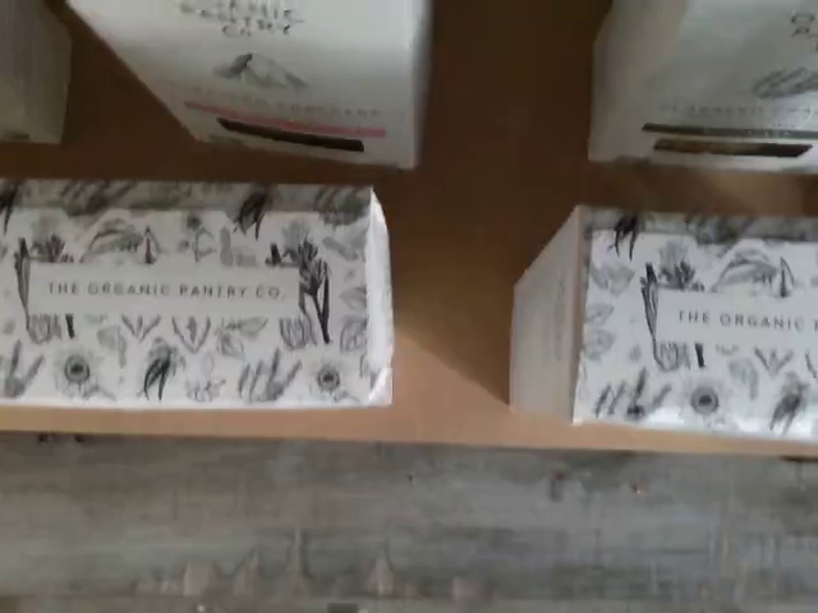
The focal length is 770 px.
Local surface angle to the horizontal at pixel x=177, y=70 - 90°
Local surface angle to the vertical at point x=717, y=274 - 88°
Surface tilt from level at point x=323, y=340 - 8°
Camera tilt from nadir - 7°
